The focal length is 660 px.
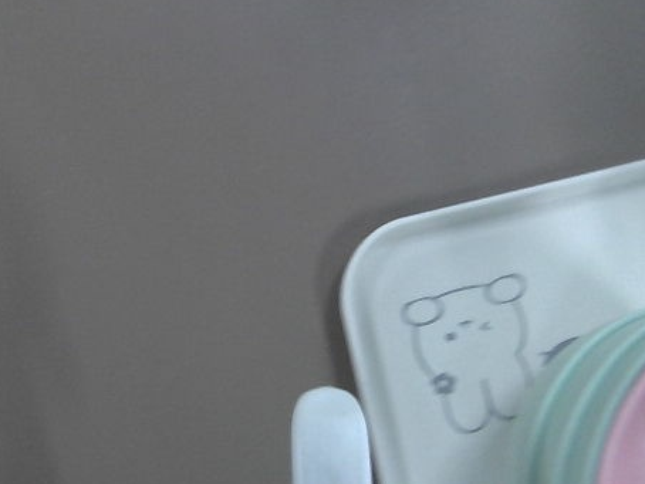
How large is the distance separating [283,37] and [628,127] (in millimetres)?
177

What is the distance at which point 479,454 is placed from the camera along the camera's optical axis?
0.974 ft

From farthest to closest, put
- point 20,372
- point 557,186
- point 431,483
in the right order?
point 557,186, point 431,483, point 20,372

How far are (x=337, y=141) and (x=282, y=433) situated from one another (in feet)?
0.437

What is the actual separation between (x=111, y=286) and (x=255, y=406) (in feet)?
0.263

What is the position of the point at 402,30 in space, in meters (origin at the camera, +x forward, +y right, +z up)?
(0.320, 0.038, 0.101)

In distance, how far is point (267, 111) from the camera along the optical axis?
0.300 meters

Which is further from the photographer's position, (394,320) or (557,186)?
(557,186)

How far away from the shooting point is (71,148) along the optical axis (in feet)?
0.916

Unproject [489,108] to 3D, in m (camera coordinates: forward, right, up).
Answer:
(0.324, 0.080, 0.064)

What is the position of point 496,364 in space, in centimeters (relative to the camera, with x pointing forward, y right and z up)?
(30.4, 7.9, -5.6)

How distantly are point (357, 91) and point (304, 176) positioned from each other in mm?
49

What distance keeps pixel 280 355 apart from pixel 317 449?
151 mm

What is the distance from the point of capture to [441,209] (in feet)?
1.003

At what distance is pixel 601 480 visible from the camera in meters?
0.232

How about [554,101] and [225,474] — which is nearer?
[225,474]

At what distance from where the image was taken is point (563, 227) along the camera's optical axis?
1.054 ft

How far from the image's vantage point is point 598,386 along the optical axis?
0.842 ft

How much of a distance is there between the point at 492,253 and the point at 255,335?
0.383 ft

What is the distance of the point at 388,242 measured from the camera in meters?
0.300

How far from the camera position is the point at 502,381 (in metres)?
0.304

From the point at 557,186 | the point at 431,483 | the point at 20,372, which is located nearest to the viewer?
the point at 20,372
